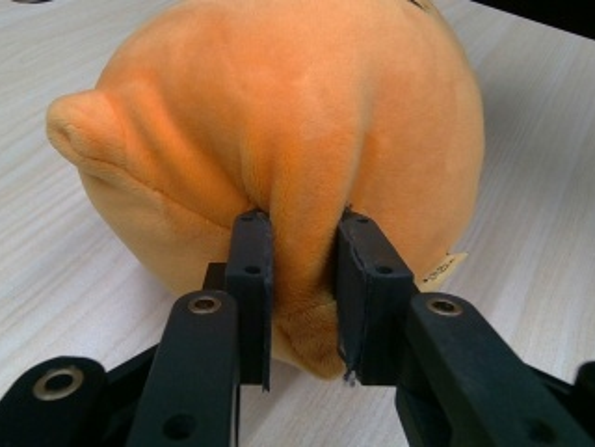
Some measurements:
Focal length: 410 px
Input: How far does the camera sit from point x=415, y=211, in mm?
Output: ~107 mm
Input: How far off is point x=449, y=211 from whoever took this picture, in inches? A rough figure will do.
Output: ~4 in
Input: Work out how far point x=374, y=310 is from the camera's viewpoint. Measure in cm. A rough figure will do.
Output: ~8 cm
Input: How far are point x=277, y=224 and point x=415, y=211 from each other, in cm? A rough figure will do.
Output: ~4 cm
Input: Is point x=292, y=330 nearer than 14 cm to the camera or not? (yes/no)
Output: yes
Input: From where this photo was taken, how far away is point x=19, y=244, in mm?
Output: ~171 mm
